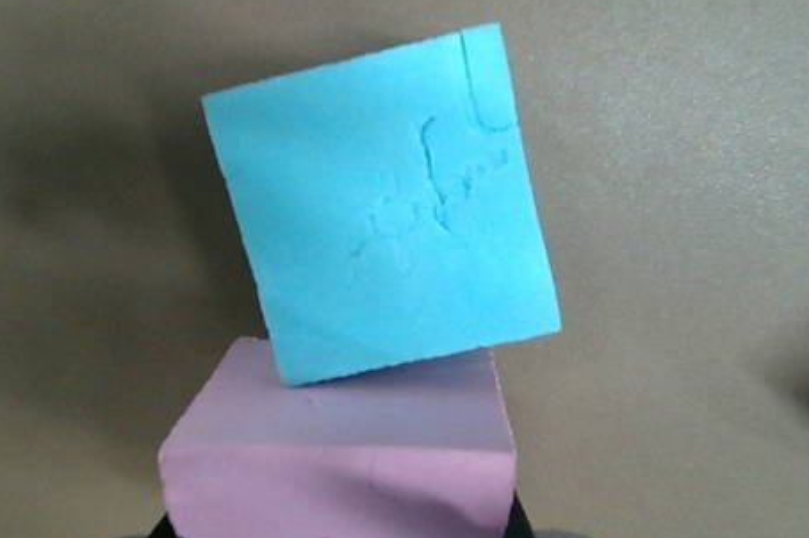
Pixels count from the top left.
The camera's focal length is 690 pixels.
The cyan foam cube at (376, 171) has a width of 2.2 inches.
